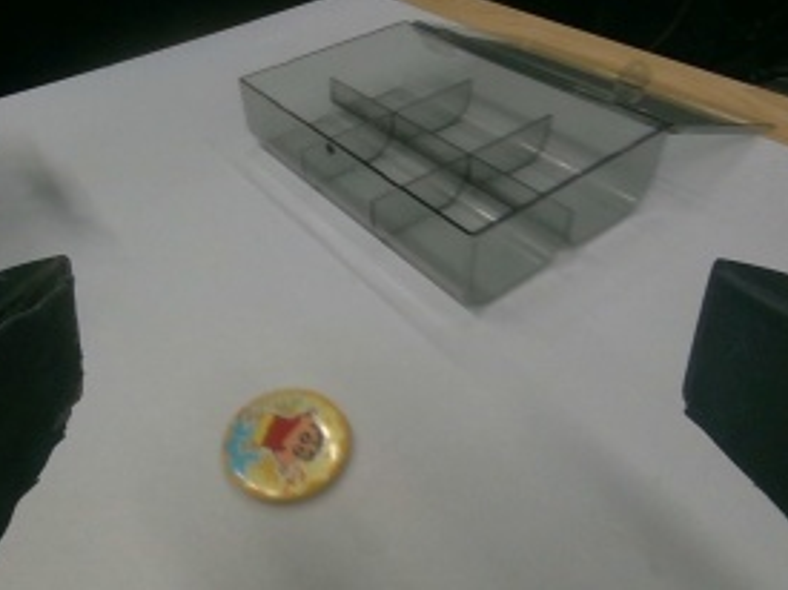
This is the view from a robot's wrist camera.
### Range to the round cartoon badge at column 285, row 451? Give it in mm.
About 210 mm.

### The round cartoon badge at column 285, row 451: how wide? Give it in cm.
4.3 cm or so.

